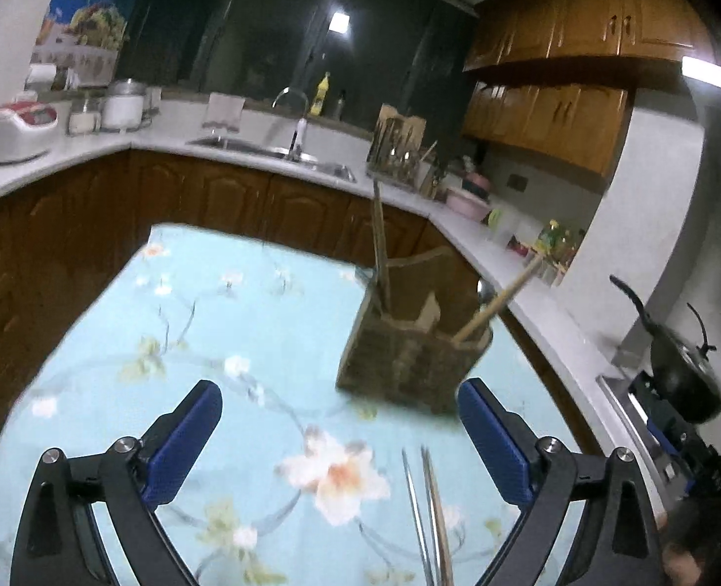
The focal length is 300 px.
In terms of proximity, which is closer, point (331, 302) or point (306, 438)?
point (306, 438)

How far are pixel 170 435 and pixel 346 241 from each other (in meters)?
1.326

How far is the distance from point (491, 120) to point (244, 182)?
1326 mm

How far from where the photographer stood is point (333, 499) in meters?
0.233

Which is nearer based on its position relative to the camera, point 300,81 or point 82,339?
point 82,339

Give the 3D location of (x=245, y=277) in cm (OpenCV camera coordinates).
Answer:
(-19.0, -2.6, 48.3)

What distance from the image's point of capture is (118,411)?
208 millimetres

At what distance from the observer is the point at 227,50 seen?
4.340 feet

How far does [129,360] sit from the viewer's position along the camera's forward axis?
26.0 centimetres

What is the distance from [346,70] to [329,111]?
1.029 ft

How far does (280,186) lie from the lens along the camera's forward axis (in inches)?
46.99

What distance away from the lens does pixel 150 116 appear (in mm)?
1297

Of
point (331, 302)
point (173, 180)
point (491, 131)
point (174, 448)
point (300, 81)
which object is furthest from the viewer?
point (300, 81)

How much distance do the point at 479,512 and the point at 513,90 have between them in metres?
1.741

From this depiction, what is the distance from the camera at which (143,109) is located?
1.212 meters

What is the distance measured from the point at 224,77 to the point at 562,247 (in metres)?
2.080

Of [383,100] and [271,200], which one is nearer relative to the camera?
[271,200]

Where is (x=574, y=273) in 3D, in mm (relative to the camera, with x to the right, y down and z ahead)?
(732, -68, 854)

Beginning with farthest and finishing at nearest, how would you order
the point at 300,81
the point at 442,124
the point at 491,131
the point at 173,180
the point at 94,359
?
the point at 442,124
the point at 300,81
the point at 491,131
the point at 173,180
the point at 94,359

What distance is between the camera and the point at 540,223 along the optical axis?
1318 mm

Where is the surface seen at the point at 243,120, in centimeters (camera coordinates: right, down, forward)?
(-65.3, -100.1, 146.2)

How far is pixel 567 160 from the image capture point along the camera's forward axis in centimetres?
85.9

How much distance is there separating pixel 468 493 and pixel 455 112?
81.94 inches
